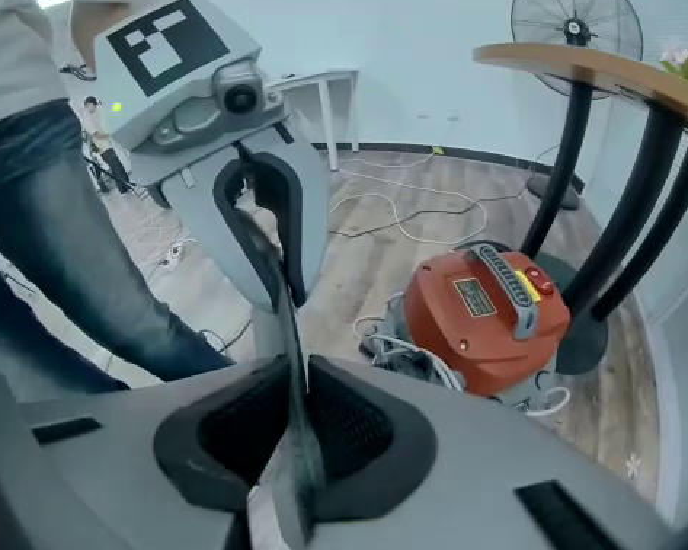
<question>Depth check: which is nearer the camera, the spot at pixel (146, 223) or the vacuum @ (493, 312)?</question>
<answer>the vacuum @ (493, 312)</answer>
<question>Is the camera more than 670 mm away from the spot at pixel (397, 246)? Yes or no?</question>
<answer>yes</answer>
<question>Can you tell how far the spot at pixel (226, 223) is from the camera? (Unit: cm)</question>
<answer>10.1 cm</answer>
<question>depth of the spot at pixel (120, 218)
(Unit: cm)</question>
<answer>162.1 cm</answer>
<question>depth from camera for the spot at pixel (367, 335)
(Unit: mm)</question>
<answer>714 mm</answer>
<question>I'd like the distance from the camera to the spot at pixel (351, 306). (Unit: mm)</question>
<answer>828 mm</answer>
